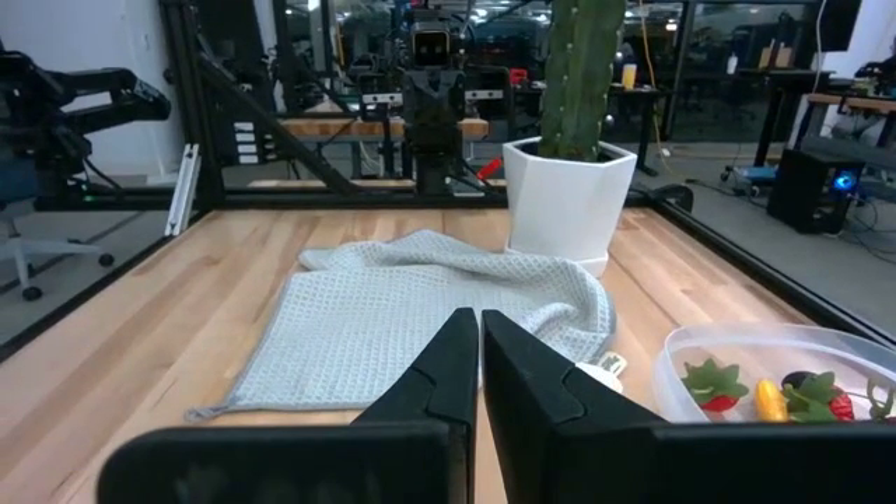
Hey, is the red toy strawberry @ (717, 391) within 200 mm of your fingertips right now? (Y/N) Answer: N
